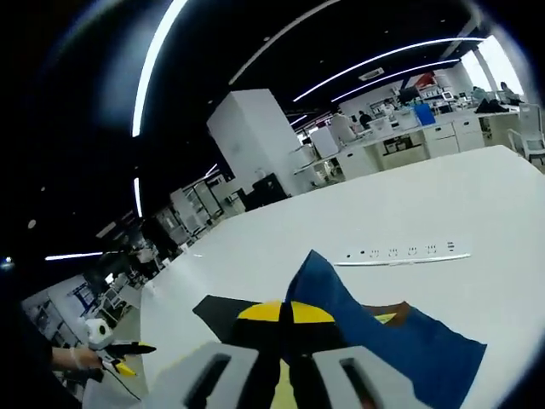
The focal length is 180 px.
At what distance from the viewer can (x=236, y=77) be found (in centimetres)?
223.0

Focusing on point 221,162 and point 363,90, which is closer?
point 221,162

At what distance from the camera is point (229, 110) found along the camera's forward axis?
250.1cm

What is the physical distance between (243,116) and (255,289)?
105.22 inches

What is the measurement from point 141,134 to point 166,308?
3.153 m

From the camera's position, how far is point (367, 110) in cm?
489.0

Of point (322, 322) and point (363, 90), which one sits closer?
point (322, 322)

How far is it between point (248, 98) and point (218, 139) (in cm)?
94.7

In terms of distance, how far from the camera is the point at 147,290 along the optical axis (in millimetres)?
901

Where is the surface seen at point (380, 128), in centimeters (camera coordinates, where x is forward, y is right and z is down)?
(162.6, 109.3, -98.5)

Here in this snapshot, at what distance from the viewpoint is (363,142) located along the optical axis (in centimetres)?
195.2

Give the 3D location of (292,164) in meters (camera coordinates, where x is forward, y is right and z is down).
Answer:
(2.673, 0.150, -0.797)

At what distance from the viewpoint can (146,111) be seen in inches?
71.05

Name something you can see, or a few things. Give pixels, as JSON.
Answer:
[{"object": "lifted blue garment", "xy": [383, 332]}]

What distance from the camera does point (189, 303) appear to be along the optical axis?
52.3 cm

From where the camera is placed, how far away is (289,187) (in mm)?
2686

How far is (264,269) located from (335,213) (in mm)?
315

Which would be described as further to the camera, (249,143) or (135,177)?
(135,177)
